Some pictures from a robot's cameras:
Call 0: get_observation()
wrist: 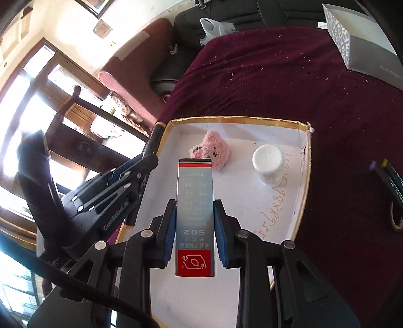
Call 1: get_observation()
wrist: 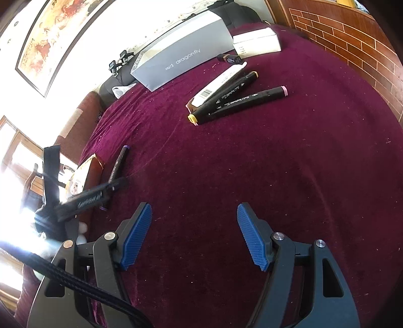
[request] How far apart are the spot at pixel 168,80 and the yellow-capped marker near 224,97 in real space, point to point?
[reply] 27 cm
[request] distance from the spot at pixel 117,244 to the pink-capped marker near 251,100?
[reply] 21 cm
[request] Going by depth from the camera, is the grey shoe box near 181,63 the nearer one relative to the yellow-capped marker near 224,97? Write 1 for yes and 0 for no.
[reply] 0
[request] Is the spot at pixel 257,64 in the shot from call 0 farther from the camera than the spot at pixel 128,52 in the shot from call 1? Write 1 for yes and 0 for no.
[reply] 0
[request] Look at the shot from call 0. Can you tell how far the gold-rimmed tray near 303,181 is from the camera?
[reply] 12 cm
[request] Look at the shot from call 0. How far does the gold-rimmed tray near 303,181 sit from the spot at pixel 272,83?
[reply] 20 cm
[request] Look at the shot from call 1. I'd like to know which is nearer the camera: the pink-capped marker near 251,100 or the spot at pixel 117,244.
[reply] The spot at pixel 117,244
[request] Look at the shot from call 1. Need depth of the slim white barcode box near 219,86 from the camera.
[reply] 21 cm
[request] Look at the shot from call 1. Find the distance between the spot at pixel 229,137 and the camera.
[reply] 19 cm
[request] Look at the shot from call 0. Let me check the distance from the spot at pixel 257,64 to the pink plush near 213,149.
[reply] 24 cm
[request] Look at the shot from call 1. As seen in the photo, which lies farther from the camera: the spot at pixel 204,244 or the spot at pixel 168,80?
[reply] The spot at pixel 168,80
